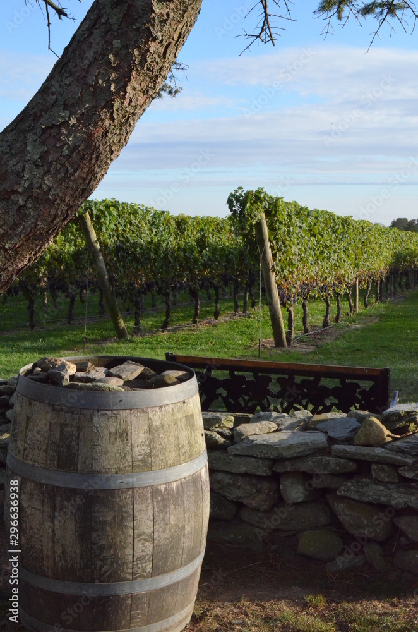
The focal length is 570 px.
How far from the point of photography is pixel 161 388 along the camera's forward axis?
250 centimetres

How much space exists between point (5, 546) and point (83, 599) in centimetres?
133

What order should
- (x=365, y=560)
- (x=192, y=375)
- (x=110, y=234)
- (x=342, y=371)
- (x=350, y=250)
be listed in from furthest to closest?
(x=350, y=250), (x=110, y=234), (x=342, y=371), (x=365, y=560), (x=192, y=375)

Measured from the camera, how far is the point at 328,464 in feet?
11.1

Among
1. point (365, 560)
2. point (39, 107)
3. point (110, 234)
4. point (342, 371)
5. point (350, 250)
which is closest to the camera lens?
point (39, 107)

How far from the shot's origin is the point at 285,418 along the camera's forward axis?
404 cm

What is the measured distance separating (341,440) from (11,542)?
6.52 feet

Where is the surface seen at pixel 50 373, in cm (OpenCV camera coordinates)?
(-75, 28, 271)

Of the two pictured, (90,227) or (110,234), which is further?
(110,234)

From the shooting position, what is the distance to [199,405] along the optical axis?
110 inches

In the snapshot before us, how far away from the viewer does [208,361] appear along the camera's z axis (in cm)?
458

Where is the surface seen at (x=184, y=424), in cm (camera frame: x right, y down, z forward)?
(-11, 50, 260)

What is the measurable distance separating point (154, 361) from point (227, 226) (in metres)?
16.5

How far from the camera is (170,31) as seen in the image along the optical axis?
2.26 metres

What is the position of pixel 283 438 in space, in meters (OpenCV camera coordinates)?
(0.46, 0.77, 3.56)

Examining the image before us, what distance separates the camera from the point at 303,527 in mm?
3504

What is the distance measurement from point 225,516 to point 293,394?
121cm

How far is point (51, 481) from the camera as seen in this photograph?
2.40 m

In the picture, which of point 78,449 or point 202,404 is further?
point 202,404

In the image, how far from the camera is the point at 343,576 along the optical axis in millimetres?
3328

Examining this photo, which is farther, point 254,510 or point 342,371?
point 342,371

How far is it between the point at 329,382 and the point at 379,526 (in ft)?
18.1

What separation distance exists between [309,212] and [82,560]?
13.2 metres
